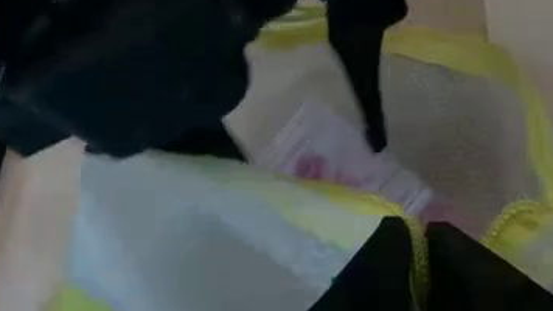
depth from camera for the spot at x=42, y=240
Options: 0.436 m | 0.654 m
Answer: 0.436 m
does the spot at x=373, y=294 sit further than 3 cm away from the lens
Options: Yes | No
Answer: Yes
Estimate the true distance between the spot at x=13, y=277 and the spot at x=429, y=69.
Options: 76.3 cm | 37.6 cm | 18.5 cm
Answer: 37.6 cm
